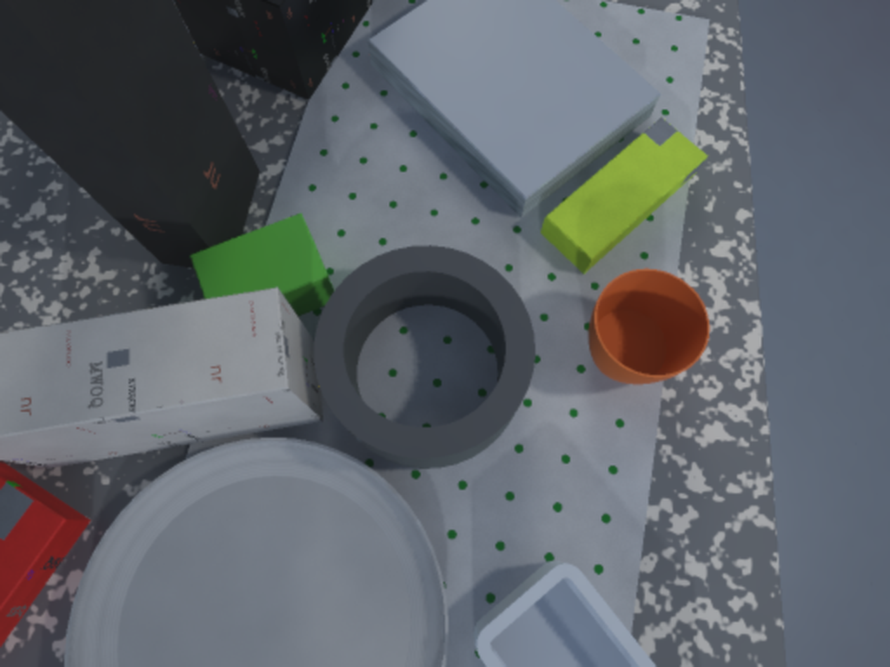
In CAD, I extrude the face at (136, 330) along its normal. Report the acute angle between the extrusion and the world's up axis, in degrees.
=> 0°
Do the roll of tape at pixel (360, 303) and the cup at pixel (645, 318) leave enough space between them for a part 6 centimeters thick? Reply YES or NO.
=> NO
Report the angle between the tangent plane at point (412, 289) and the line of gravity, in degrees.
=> 0°
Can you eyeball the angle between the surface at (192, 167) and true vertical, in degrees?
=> 0°
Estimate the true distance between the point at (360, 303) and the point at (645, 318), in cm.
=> 15 centimeters
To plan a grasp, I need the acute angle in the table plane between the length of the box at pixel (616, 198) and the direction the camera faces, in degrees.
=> 48°
